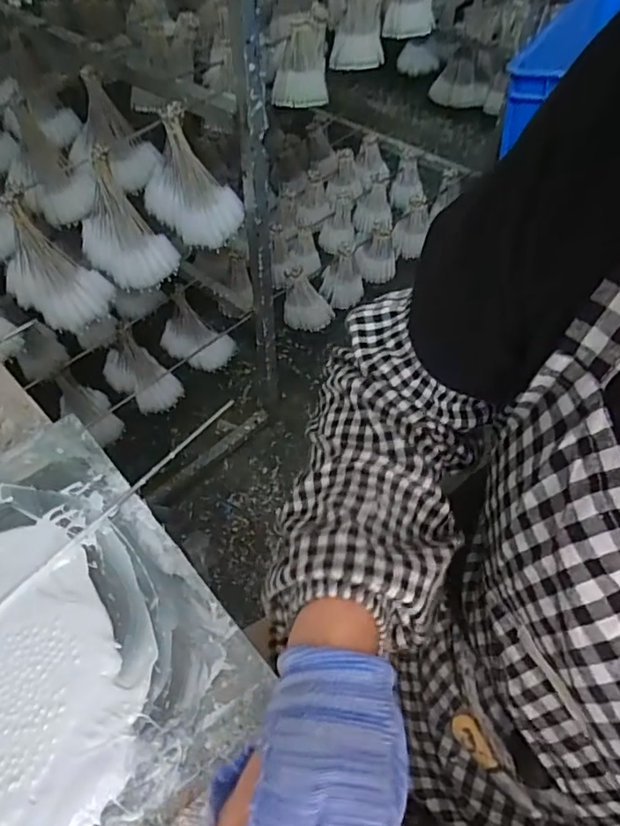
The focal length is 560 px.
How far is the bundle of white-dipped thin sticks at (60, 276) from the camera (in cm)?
86.6
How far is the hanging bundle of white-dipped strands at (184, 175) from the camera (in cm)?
95.7
